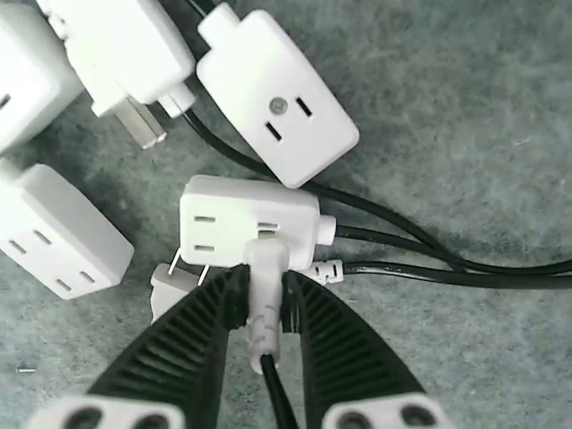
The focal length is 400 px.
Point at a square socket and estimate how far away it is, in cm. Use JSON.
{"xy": [54, 228], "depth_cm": 15.0}
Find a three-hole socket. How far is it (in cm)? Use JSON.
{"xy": [276, 107], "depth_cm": 12.7}
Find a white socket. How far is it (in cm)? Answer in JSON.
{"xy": [240, 224], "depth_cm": 14.9}
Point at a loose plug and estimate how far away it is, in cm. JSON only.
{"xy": [172, 284], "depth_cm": 16.9}
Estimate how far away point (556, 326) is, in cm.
17.4
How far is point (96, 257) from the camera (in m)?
0.158
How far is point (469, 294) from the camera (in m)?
0.167
